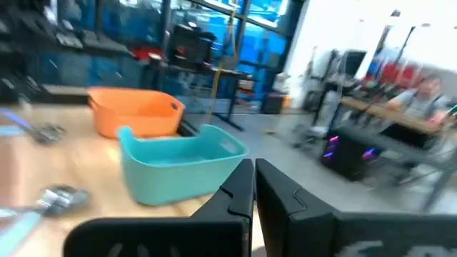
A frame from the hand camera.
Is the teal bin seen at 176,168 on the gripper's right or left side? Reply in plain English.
To line up with the teal bin seen at 176,168, the gripper must shift left.
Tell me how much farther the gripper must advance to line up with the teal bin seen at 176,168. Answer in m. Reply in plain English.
The axial distance from the jaws to the teal bin seen at 176,168 is 0.18 m.
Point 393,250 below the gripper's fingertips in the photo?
Yes.
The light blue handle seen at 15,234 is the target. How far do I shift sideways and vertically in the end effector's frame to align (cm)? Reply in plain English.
In the end effector's frame, pointing the fingers straight at the light blue handle seen at 15,234 calls for a shift of 25 cm to the left and 14 cm down.
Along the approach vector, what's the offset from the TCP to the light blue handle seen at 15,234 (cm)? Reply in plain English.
For the fingertips to be even with the light blue handle seen at 15,234, the arm must advance 10 cm.
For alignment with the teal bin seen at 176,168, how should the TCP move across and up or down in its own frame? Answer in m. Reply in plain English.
The sideways and vertical offset from the gripper's axis to the teal bin seen at 176,168 is 0.09 m to the left and 0.10 m down.
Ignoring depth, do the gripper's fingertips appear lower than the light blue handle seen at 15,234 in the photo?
No.
